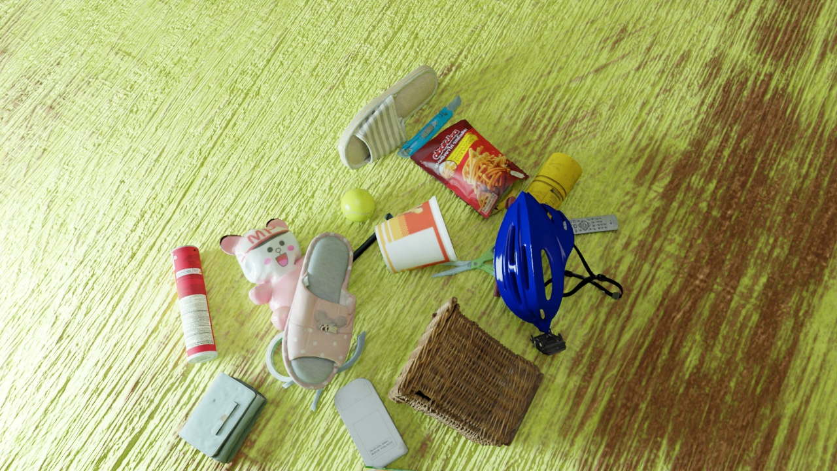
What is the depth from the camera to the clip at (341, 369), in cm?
105.4
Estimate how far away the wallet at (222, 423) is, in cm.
103.2
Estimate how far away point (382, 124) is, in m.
1.164
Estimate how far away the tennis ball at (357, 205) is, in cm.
114.7
